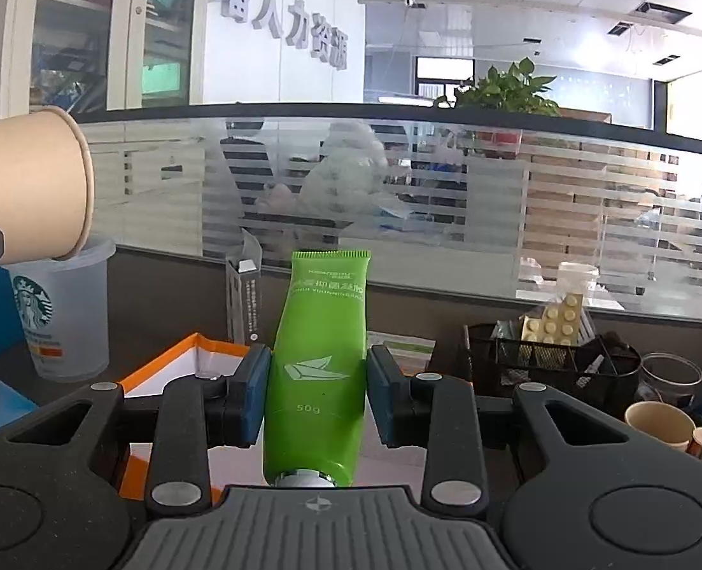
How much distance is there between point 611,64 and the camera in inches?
167.02

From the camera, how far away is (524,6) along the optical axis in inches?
158.45

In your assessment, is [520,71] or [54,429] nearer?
[54,429]

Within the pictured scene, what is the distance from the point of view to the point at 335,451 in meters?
0.110

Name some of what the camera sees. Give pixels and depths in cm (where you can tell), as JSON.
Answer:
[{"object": "plastic cup", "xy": [69, 310], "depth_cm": 50.5}, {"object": "tube", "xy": [320, 361], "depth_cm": 12.2}, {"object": "orange box", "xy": [180, 368]}]

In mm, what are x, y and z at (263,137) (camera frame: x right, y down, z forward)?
(-110, -187, 579)

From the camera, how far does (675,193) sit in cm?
45.6

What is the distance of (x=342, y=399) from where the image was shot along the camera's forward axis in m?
0.117

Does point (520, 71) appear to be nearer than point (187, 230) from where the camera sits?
No

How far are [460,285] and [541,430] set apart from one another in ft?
1.639

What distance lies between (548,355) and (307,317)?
17.51 inches

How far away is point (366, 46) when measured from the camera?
465.1 centimetres

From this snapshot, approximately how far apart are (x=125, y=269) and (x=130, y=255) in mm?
27

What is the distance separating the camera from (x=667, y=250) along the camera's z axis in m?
0.476

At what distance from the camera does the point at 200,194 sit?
2.061ft

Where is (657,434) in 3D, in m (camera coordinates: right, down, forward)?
(0.289, 0.146, 0.364)

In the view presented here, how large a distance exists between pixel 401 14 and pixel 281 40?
2276 millimetres

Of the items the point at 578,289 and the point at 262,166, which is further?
the point at 262,166
